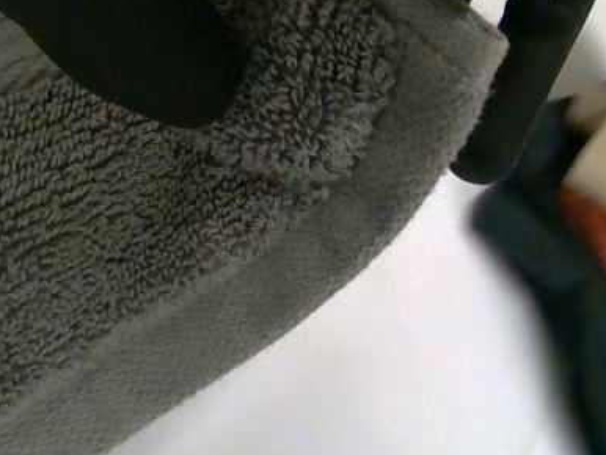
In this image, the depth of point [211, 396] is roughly 0.18m.
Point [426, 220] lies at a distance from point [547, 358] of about 0.09m.
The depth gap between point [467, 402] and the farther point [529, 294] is 0.04m.
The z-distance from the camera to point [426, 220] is 0.27m.
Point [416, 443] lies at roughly 0.23m from the camera.
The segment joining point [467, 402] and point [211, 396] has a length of 0.12m.
